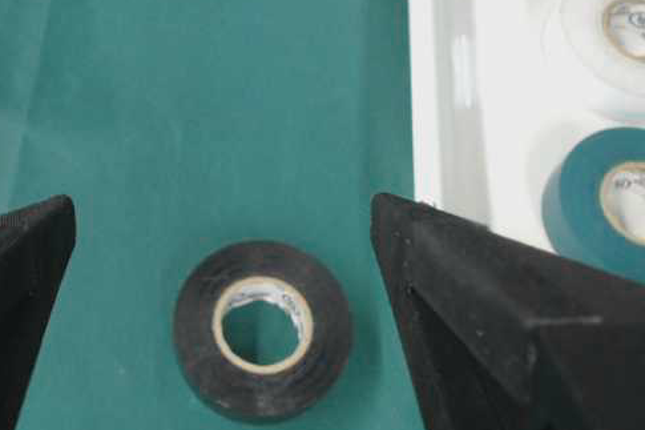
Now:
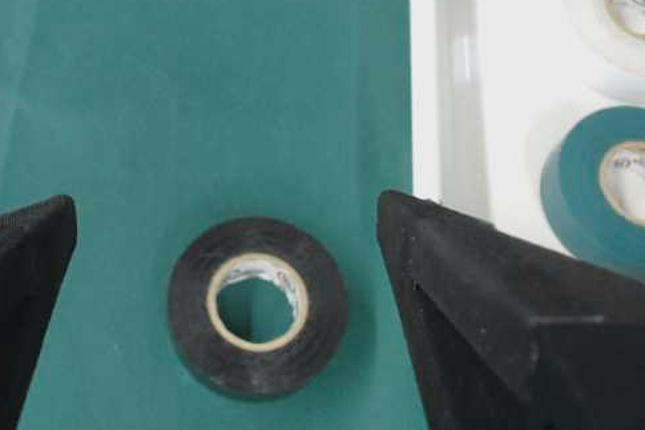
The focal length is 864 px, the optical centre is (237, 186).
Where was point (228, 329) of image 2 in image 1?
[233, 352]
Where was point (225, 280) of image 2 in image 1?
[230, 303]
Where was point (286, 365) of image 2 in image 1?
[292, 387]
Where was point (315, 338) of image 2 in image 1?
[321, 360]
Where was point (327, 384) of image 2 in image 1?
[333, 405]
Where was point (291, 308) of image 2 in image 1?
[297, 330]
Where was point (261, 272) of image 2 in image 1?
[266, 295]
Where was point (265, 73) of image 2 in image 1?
[268, 99]
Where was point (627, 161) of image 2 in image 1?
[627, 182]
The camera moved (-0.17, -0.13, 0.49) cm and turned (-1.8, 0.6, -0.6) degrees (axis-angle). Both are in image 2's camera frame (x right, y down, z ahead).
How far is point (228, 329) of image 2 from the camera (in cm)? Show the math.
Match in image 1: (233, 352)
Lens distortion: small
With the camera's turn undone = (233, 352) rotated by (1.8, -0.6, 0.6) degrees = (222, 324)
Shift in x = 222 - 228 = -6 px, too small to triangulate
Depth by eye ≈ 31.9 cm
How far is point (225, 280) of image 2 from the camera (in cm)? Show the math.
Match in image 1: (230, 303)
Lens distortion: small
With the camera's turn undone = (230, 303) rotated by (1.8, -0.6, 0.6) degrees = (220, 275)
Shift in x = 220 - 225 = -5 px, too small to triangulate
Depth by eye ≈ 32.2 cm
